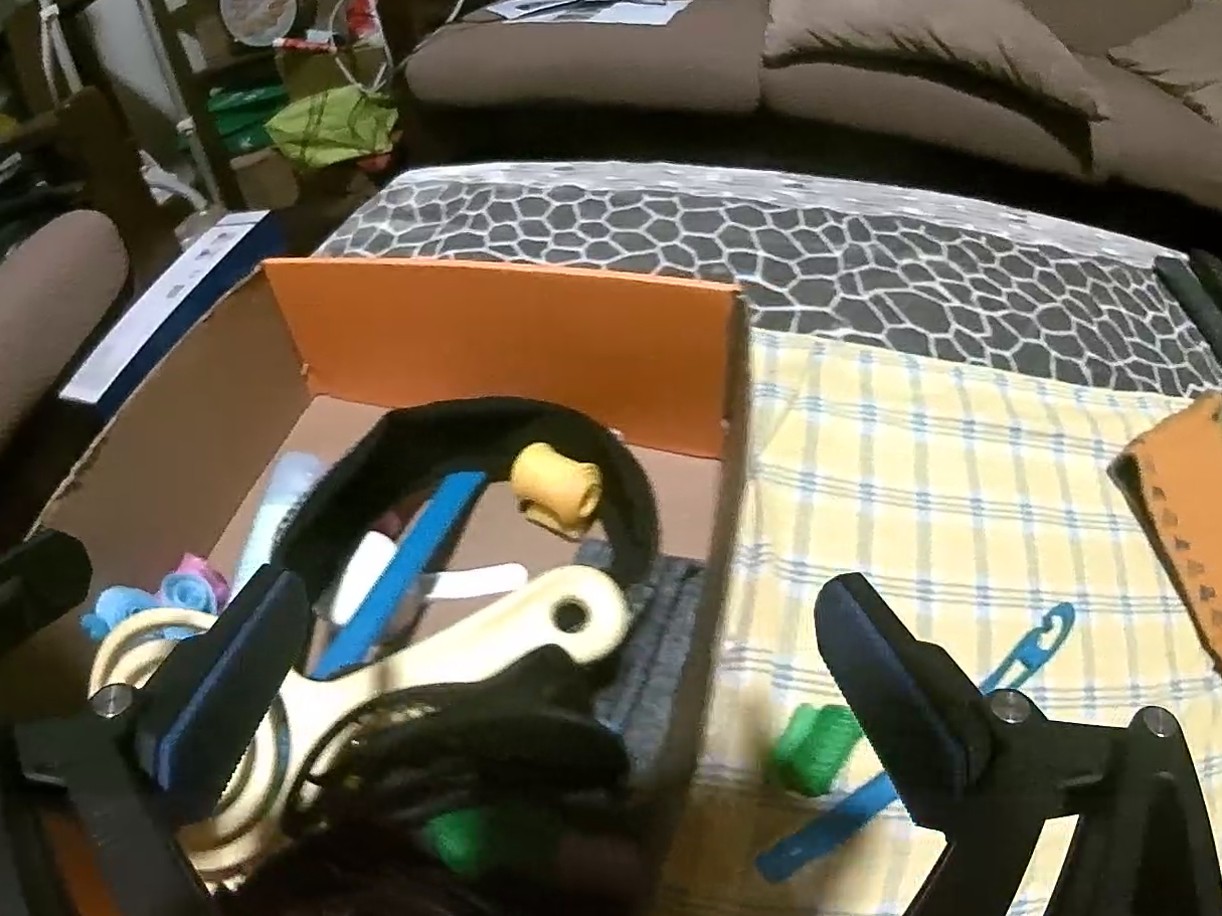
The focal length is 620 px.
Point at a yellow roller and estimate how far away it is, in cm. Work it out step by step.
Position in the image: (556, 499)
Edges: (510, 471), (598, 509)
Apparent size = √((598 − 510)² + (509 − 471)²) = 96 px
Physical size ≈ 3.9 cm
Distance from the camera = focal length × physical size / apparent size = 620 × 3.9 / 96 = 25.2 cm
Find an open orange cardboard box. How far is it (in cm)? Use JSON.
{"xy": [496, 348], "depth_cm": 27.2}
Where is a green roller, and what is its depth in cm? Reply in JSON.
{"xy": [813, 745], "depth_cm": 17.3}
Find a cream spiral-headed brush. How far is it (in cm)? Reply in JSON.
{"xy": [415, 660], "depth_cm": 15.5}
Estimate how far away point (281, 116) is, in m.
1.110
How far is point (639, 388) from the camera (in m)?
0.260
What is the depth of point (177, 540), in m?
0.250
